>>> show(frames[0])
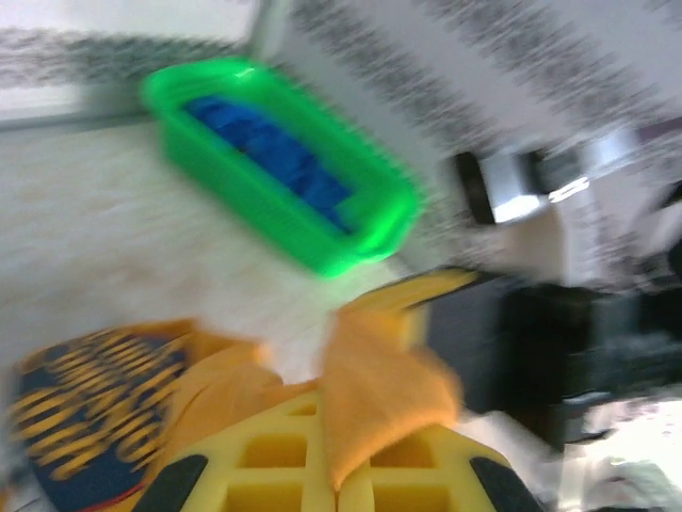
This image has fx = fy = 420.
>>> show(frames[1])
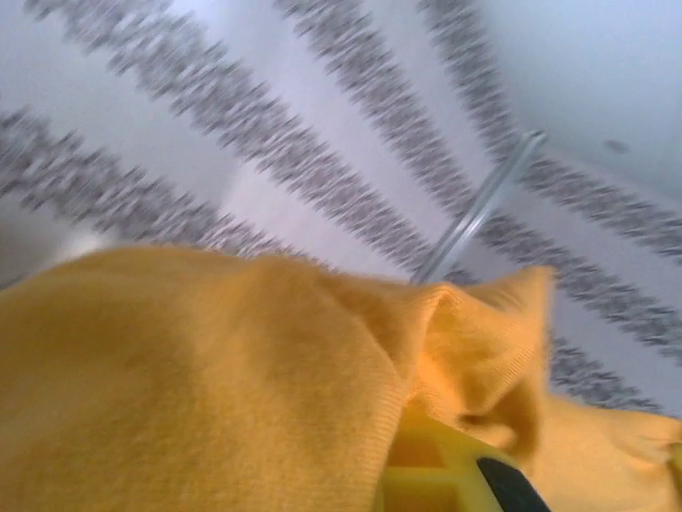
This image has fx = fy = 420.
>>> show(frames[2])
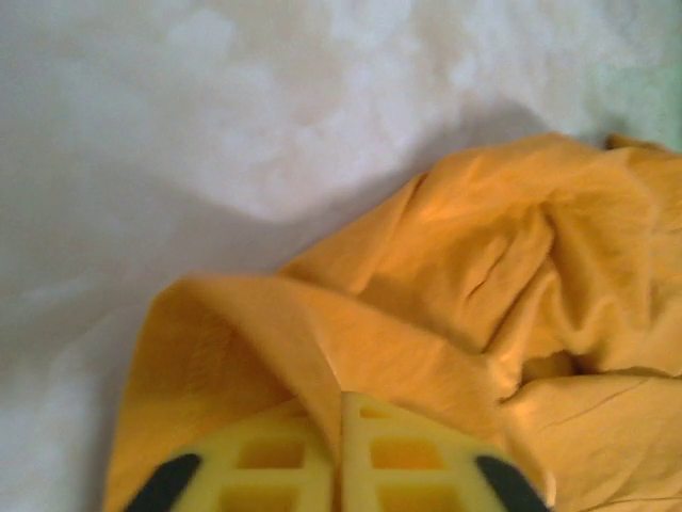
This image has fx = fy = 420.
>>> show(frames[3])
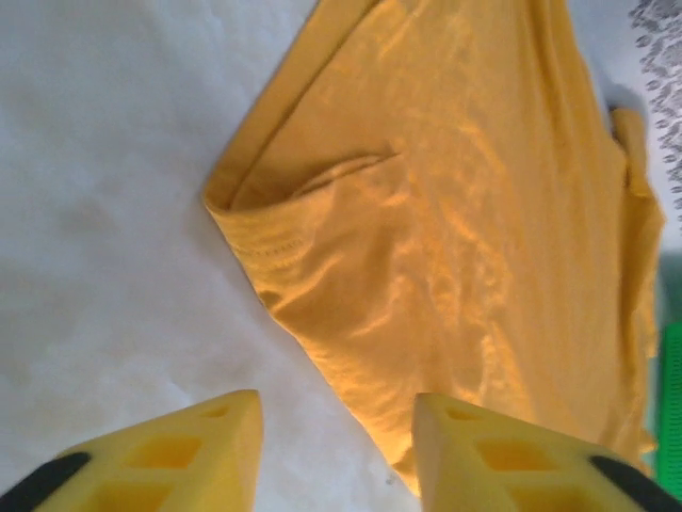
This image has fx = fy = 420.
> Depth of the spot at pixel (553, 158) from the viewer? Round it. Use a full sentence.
As far as I can tell, the spot at pixel (553, 158) is 15 inches from the camera.
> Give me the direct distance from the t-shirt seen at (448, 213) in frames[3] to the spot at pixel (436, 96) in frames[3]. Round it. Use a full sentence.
The t-shirt seen at (448, 213) in frames[3] and the spot at pixel (436, 96) in frames[3] sit about 3 inches from each other.
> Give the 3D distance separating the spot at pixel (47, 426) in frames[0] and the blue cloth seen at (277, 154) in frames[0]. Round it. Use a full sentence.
The straight-line distance between the spot at pixel (47, 426) in frames[0] and the blue cloth seen at (277, 154) in frames[0] is 17 inches.
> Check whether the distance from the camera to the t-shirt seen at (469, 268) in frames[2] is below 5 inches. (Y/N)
N
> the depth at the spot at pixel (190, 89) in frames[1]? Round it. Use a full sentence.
Along the camera's viewing axis, the spot at pixel (190, 89) in frames[1] is 15 inches out.
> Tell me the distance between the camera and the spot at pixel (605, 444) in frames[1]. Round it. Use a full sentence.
Along the camera's viewing axis, the spot at pixel (605, 444) in frames[1] is 9 inches out.
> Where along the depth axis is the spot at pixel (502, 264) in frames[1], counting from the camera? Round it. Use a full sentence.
The depth of the spot at pixel (502, 264) in frames[1] is 31 inches.
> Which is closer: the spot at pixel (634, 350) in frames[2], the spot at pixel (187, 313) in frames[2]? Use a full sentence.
Between the spot at pixel (634, 350) in frames[2] and the spot at pixel (187, 313) in frames[2], the lens is nearest to the spot at pixel (187, 313) in frames[2].
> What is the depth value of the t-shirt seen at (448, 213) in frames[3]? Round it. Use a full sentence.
The t-shirt seen at (448, 213) in frames[3] sits 10 inches from the camera.
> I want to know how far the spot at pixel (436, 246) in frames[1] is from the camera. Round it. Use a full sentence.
The depth of the spot at pixel (436, 246) in frames[1] is 33 inches.
